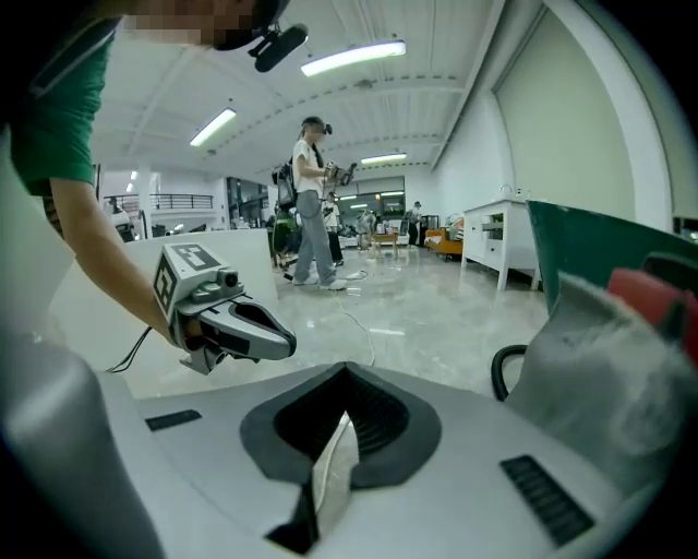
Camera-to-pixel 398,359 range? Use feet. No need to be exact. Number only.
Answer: 2
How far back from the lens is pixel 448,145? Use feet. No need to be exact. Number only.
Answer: 9
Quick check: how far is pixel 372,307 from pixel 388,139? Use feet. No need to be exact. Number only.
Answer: 14
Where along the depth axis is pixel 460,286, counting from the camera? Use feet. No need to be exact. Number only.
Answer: 4
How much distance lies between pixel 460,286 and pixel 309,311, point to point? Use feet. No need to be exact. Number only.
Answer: 4
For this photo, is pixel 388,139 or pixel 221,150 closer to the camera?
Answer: pixel 221,150
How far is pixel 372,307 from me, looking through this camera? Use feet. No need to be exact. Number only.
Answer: 3
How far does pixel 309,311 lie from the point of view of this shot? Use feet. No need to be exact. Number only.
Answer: 3
